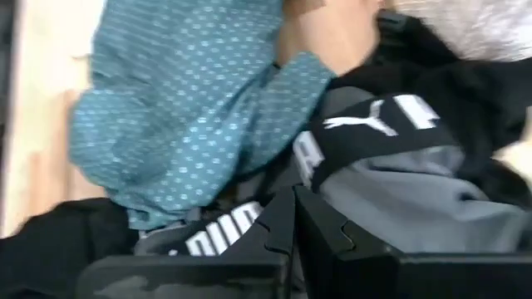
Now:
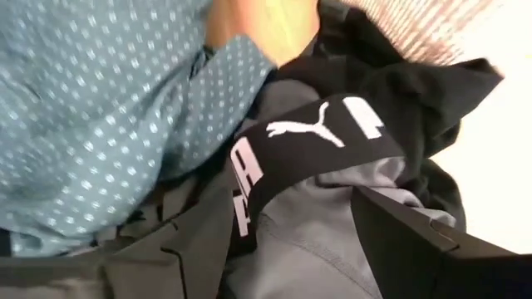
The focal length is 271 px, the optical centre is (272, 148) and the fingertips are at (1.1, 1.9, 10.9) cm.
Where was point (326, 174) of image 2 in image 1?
[377, 157]
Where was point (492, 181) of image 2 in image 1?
out of view
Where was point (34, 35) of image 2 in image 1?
[151, 61]
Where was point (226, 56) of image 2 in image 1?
[291, 69]
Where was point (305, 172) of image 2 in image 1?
[357, 155]
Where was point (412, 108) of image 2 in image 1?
[472, 103]
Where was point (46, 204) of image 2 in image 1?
[154, 185]
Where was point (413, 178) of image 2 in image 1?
[478, 171]
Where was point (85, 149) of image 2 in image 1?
[183, 143]
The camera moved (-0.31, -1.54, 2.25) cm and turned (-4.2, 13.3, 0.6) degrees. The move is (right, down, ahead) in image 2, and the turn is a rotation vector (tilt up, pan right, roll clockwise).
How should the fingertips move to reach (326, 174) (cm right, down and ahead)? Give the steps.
In image 1: (377, 157)
Lens distortion: small
With the camera's turn undone = (377, 157) rotated by (4.2, -13.3, -0.6) degrees = (309, 136)
Shift in y = 136 - 174 = -38 px
Pixels from centre = 136 - 148 = -12 px
Depth = (focal length * move down - pixels from centre * move ahead) / shift = (271 * (-1.54) - (-12) * 2.25) / (-38) = (-417.34 - (-27)) / (-38) = -390.34 / (-38) = 10.3 cm
Right of the camera = (x - centre x) * depth / focal length = (326 - 272) * 10.3 / 271 = 2.1 cm
Down from the camera = (y - centre y) * depth / focal length = (174 - 148) * 10.3 / 271 = 1.0 cm
From the fingertips = (right, down, depth) - fingertips = (2.1, 1.0, 10.3) - (1.1, 1.9, 10.9) = (1.0, -0.9, -0.6) cm
Between the fingers? maybe
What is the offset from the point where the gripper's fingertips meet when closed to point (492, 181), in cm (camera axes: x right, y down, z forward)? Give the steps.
In image 1: out of view, so can't triangulate
Estimated depth: about 20.2 cm
Right of the camera: about 16.6 cm
Down from the camera: about 2.5 cm
From the fingertips = (right, down, depth) - fingertips = (16.6, 2.5, 20.2) - (1.1, 1.9, 10.9) = (15.5, 0.6, 9.3) cm
Between the fingers? no
